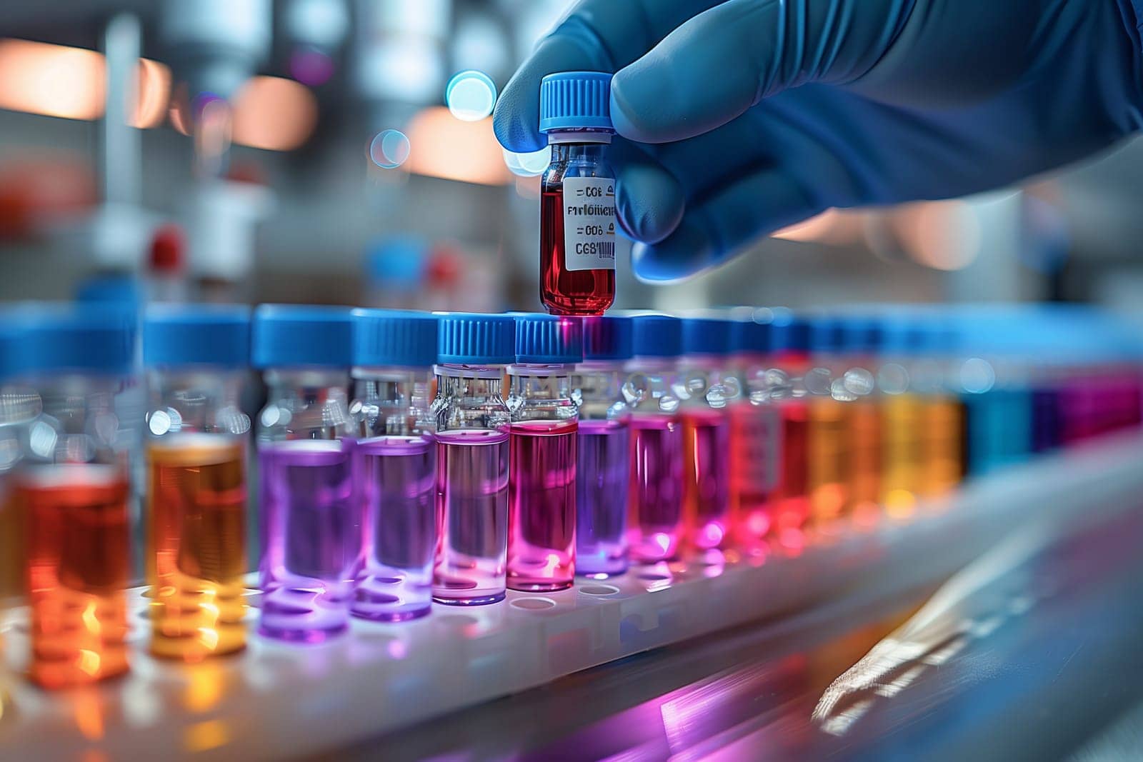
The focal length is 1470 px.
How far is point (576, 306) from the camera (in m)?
0.203
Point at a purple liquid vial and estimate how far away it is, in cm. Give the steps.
Pixel: (306, 538)
Endpoints: (304, 641), (308, 440)
Apparent span = √((308 − 304)² + (641 − 440)²) = 201 px
Physical span ≈ 2.6 cm
Depth = focal length × physical span / apparent span = 1470 × 2.6 / 201 = 19.0 cm
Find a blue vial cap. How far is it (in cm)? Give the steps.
Pixel: (72, 339)
Endpoints: (13, 339), (134, 338)
Apparent span = √((134 − 13)² + (339 − 338)²) = 121 px
Physical span ≈ 1.4 cm
Depth = focal length × physical span / apparent span = 1470 × 1.4 / 121 = 17.0 cm
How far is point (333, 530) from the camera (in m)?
0.189
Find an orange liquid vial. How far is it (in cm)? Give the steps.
Pixel: (196, 546)
Endpoints: (196, 434), (196, 660)
Apparent span = 660 − 434 = 226 px
Physical span ≈ 2.8 cm
Depth = focal length × physical span / apparent span = 1470 × 2.8 / 226 = 18.2 cm
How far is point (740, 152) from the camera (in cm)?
25.1
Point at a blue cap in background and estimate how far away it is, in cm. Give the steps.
Pixel: (197, 335)
Endpoints: (143, 336), (249, 335)
Apparent span = √((249 − 143)² + (336 − 335)²) = 106 px
Physical span ≈ 1.3 cm
Depth = focal length × physical span / apparent span = 1470 × 1.3 / 106 = 18.0 cm
